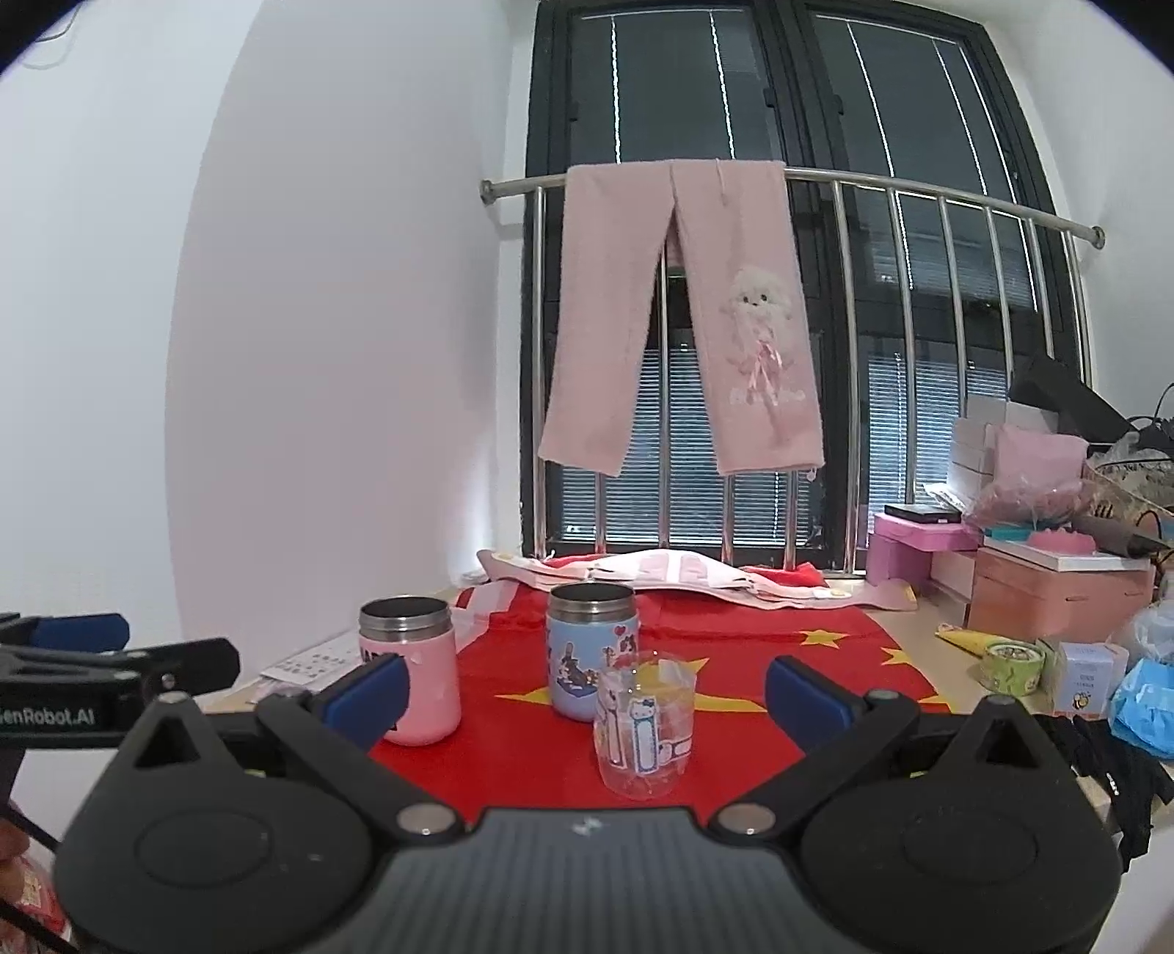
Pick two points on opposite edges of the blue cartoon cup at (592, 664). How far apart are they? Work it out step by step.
Actual size: about 13.0 cm
Opposite edges: (592, 583), (592, 720)
Apparent size = 720 - 583 = 137 px
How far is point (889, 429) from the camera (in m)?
1.043
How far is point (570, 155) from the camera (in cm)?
115.4
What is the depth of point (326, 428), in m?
0.662
